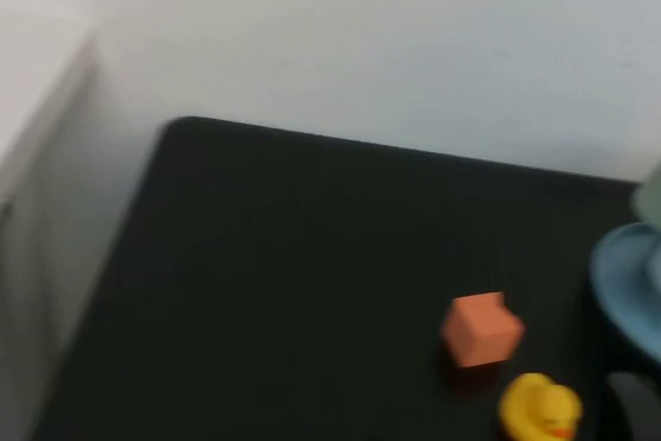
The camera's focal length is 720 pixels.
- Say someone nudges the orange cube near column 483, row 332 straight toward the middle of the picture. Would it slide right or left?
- left
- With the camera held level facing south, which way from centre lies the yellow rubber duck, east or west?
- west
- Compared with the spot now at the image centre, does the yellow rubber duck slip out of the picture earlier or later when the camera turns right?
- later
